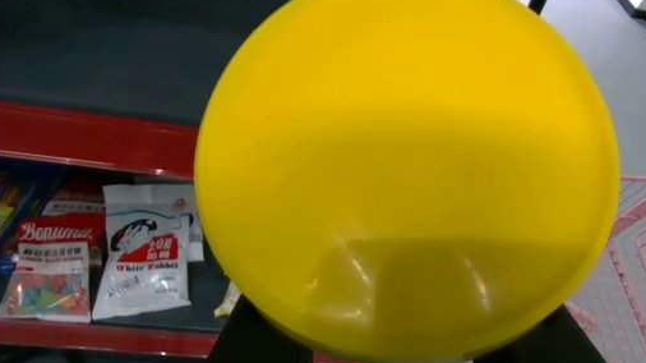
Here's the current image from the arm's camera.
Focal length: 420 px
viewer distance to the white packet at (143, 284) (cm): 64.3
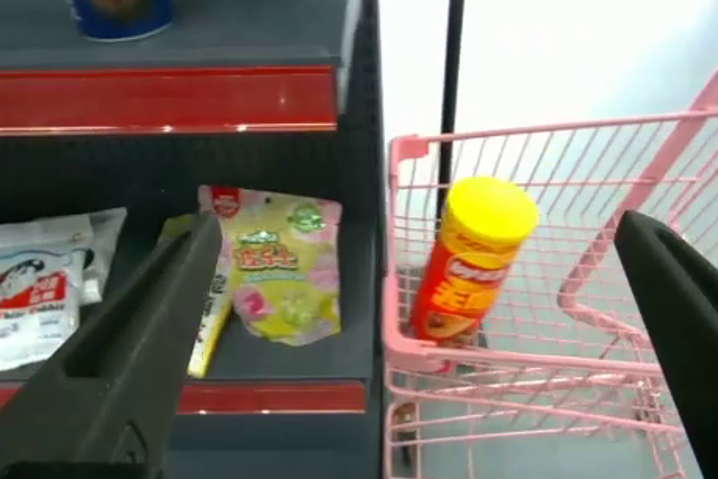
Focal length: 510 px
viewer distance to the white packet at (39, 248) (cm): 73.2
